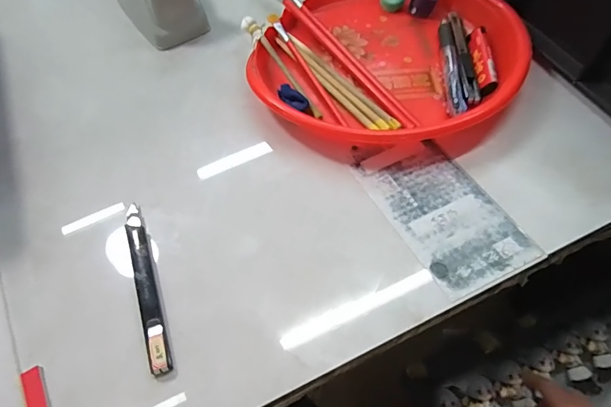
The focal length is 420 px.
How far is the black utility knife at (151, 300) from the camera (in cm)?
32.2
